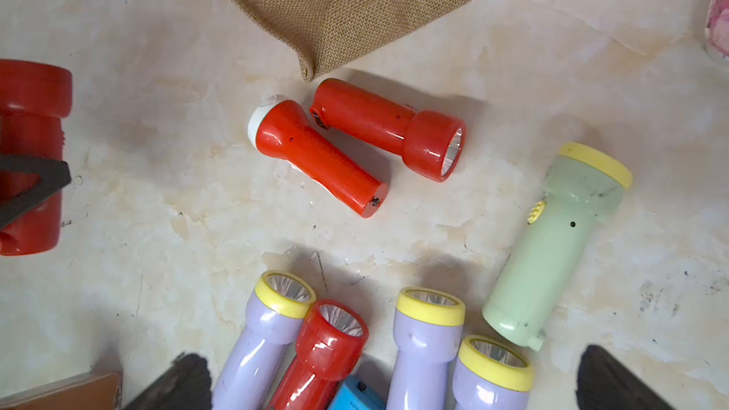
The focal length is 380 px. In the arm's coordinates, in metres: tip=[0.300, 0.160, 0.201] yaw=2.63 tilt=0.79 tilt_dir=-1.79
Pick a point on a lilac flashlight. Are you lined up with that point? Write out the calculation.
Lilac flashlight: at (427, 327)
Spot straight below the gripper: (463, 315)
Gap right in the picture ≈ -0.021 m
Gap up in the picture ≈ -0.006 m
Picture right, in the arm's axes = (cos(yaw), sin(yaw)) = (cos(2.63), sin(2.63)) = (-0.872, 0.490)
Picture up, in the arm's axes = (-sin(yaw), cos(yaw)) = (-0.490, -0.872)
Move = gap right × picture right + gap up × picture up = -0.021 × (-0.872, 0.490) + (-0.006) × (-0.490, -0.872) = (0.021, -0.005) m
New position = tip + move = (0.300, 0.160) + (0.021, -0.005) = (0.321, 0.155) m
Length of the move = √(0.021² + (-0.005)²) = 0.022 m
Lined up (within 0.02 m)? 0.022 ≥ 0.02, so no
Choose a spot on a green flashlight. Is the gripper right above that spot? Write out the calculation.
Green flashlight: at (584, 183)
Spot straight below the gripper: (463, 315)
Gap right in the picture ≈ 0.079 m
Gap up in the picture ≈ 0.074 m
Picture right, in the arm's axes = (cos(yaw), sin(yaw)) = (cos(2.63), sin(2.63)) = (-0.872, 0.490)
Picture up, in the arm's axes = (-sin(yaw), cos(yaw)) = (-0.490, -0.872)
Move = gap right × picture right + gap up × picture up = 0.079 × (-0.872, 0.490) + 0.074 × (-0.490, -0.872) = (-0.105, -0.026) m
New position = tip + move = (0.300, 0.160) + (-0.105, -0.026) = (0.195, 0.134) m
Length of the move = √((-0.105)² + (-0.026)²) = 0.108 m
Lined up (within 0.02 m)? 0.108 ≥ 0.02, so no
